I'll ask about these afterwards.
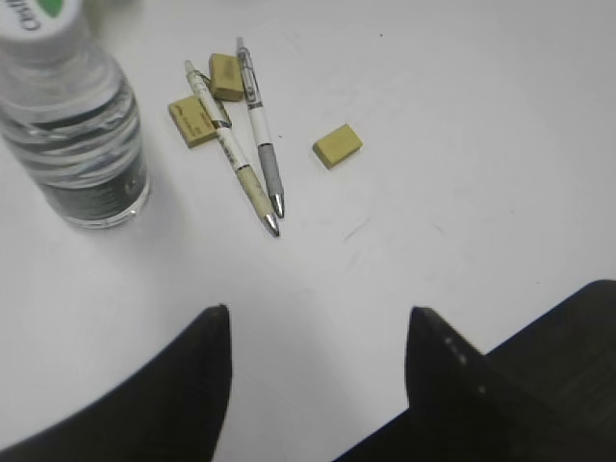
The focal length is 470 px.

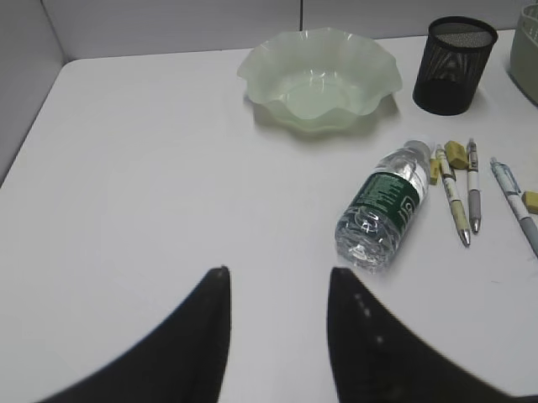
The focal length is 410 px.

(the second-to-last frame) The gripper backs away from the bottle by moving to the right.
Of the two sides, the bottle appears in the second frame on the right.
